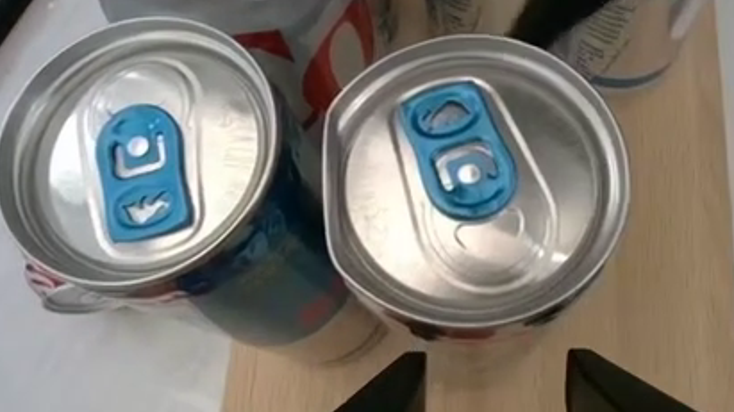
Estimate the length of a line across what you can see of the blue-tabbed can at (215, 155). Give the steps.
Real size ≈ 4.9 cm
Edges: (167, 313), (247, 54)
Size in pixels = sqrt((247 - 167)^2 + (313 - 54)^2) = 271 px
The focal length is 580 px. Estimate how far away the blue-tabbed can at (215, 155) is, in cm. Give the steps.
Depth = focal length * real size / size in pixels = 580 * 4.9 / 271 = 10.5 cm
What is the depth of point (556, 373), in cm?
21.6
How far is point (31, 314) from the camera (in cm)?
39.3
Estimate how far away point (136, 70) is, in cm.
10.6
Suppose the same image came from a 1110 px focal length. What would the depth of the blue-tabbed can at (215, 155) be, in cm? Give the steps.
Depth = focal length * real size / size in pixels = 1110 * 4.9 / 271 = 20.1 cm
